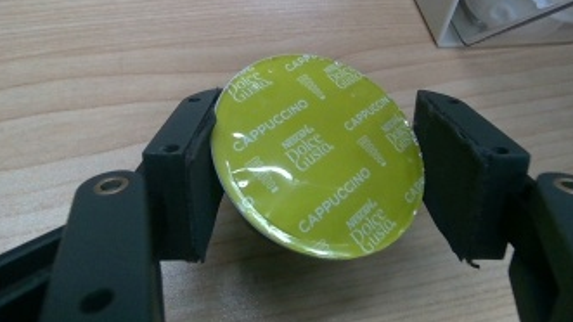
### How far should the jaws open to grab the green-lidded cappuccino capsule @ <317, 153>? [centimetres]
4.8 cm

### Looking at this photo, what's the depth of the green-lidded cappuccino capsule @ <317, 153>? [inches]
3.0 in

